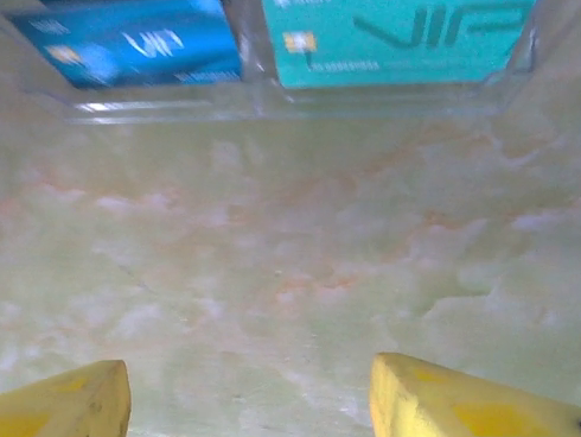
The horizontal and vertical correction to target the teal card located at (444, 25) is 67 mm to the right and 60 mm up.
